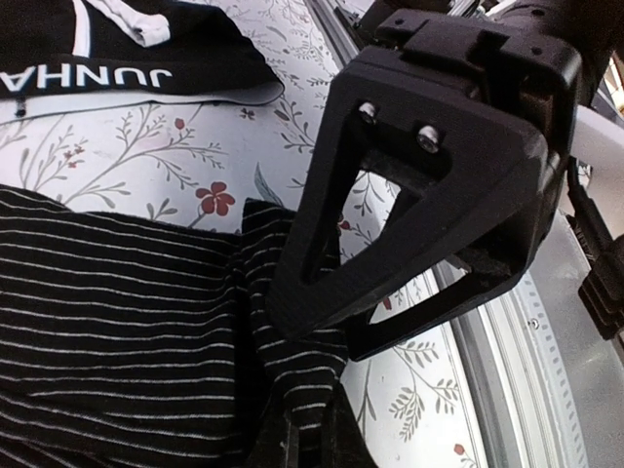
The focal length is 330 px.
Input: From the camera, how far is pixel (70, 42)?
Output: 13.3 centimeters
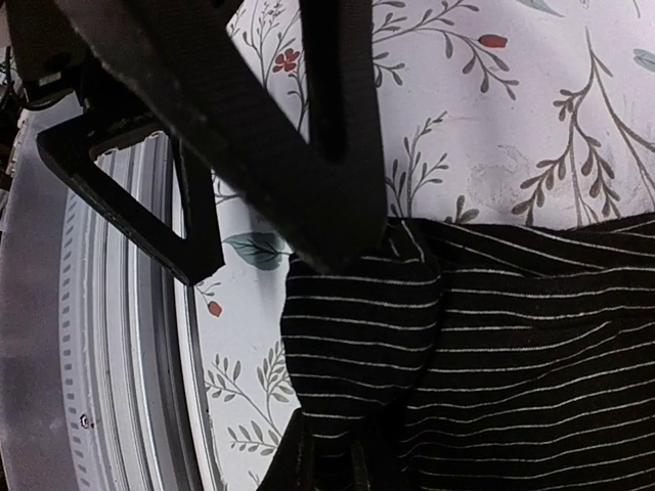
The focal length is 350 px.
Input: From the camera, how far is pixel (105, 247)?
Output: 19.7 centimeters
